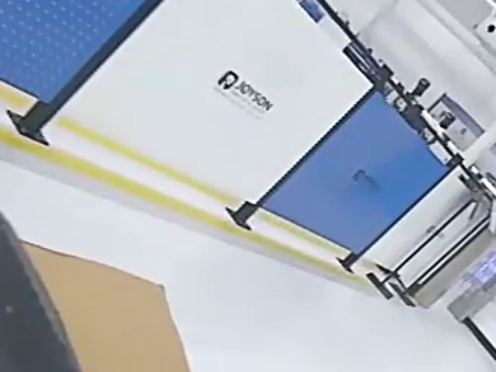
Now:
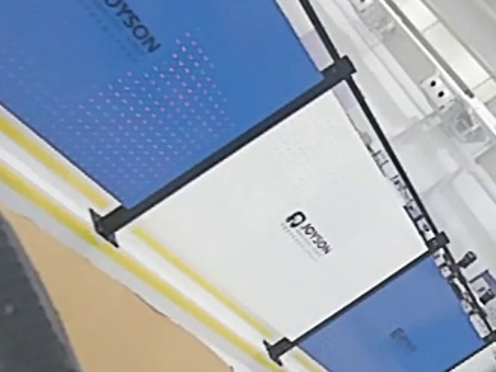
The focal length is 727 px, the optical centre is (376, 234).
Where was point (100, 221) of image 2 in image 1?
[21, 121]
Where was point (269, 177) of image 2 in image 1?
[191, 39]
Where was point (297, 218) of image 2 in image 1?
[229, 78]
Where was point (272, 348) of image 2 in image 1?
[237, 214]
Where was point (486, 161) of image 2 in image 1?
out of view
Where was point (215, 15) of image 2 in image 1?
out of view
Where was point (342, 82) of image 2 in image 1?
out of view
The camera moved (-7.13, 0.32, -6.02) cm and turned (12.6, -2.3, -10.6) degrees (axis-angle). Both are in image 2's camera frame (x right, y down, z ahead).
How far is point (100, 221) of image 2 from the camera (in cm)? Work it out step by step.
Match in image 1: (21, 121)
Lens distortion: too large to triangulate
Estimated depth ≈ 280.0 cm
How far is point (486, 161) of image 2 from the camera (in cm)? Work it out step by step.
Match in image 1: out of view, so can't triangulate
Estimated depth ≈ 735.0 cm
